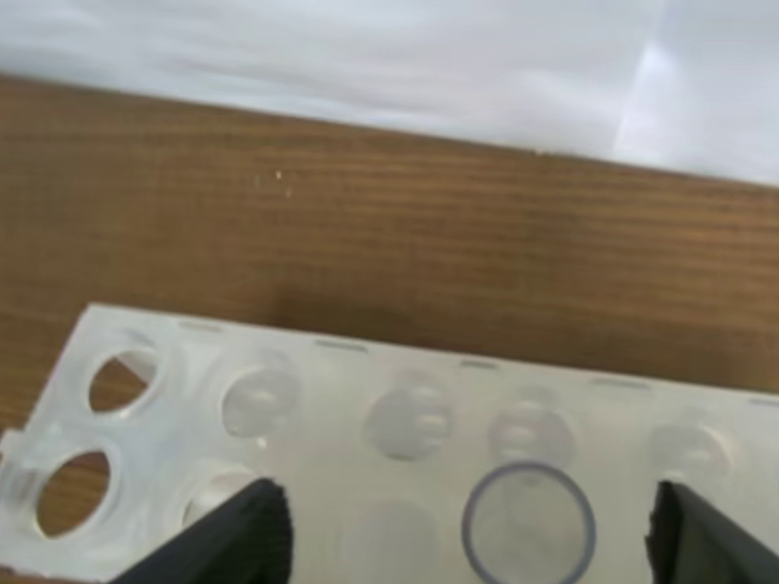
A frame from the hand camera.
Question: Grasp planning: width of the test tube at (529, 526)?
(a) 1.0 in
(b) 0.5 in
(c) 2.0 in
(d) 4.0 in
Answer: (a)

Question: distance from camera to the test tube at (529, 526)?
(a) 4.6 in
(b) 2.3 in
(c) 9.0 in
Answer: (a)

